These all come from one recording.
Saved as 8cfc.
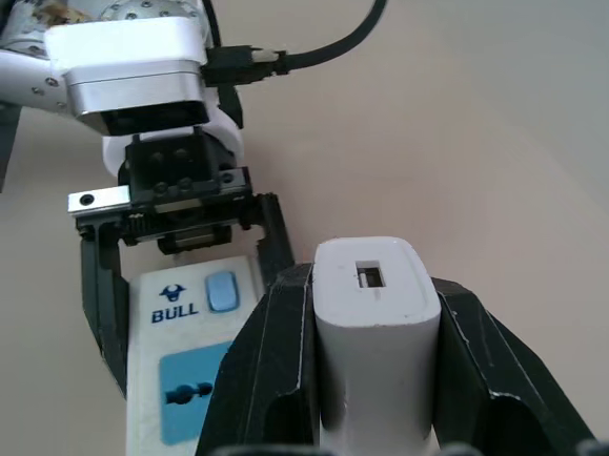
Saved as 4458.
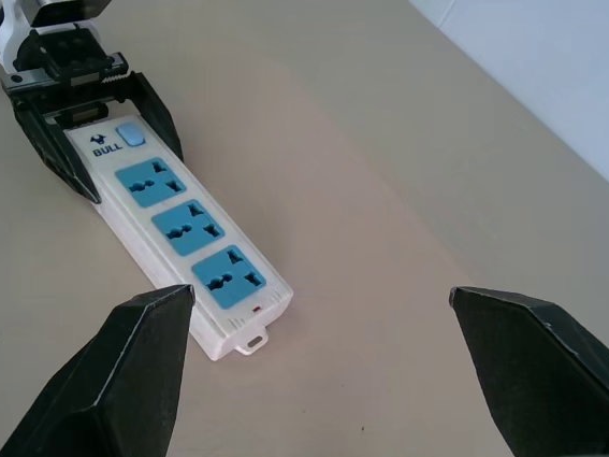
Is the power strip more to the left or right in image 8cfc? left
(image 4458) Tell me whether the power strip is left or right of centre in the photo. left
